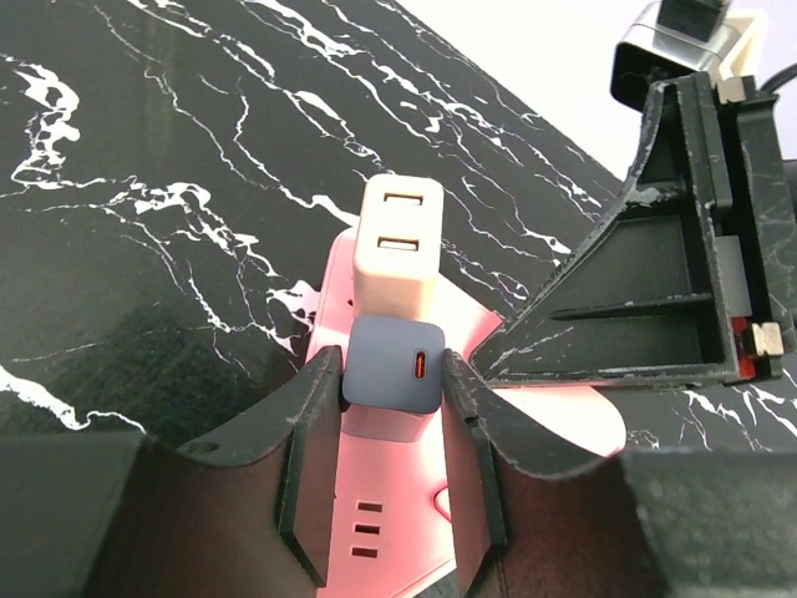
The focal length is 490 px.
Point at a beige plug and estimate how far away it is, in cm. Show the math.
Location: (400, 233)
Edge pixels: (392, 315), (402, 176)
Apparent size = sqrt((402 - 392)**2 + (315 - 176)**2) = 139 px
True size ~ 4.5 cm
Distance = focal length * true size / apparent size = 490 * 4.5 / 139 = 15.9 cm
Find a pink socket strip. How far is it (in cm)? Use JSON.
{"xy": [391, 551], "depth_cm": 14.3}
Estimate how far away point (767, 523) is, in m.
0.03
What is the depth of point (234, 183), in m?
0.23
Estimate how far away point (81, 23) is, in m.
0.23
